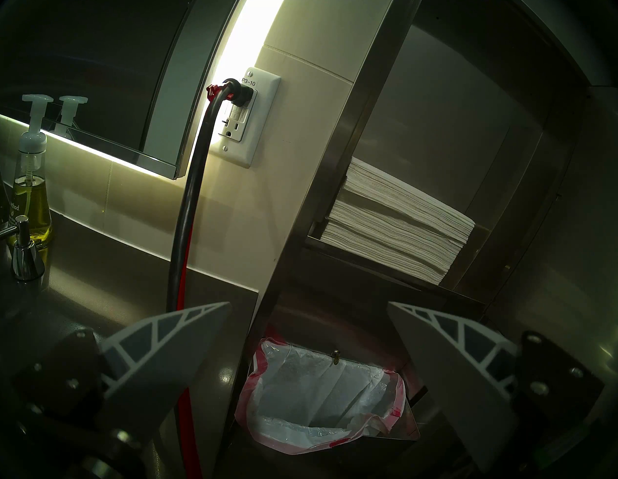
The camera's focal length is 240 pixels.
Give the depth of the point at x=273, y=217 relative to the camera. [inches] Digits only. 13.4
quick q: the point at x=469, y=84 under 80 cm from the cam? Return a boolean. true
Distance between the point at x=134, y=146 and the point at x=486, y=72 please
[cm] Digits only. 52.6
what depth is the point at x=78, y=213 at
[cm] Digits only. 32.2
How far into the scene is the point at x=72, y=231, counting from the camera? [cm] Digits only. 31.0
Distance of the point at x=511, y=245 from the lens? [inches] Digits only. 14.9
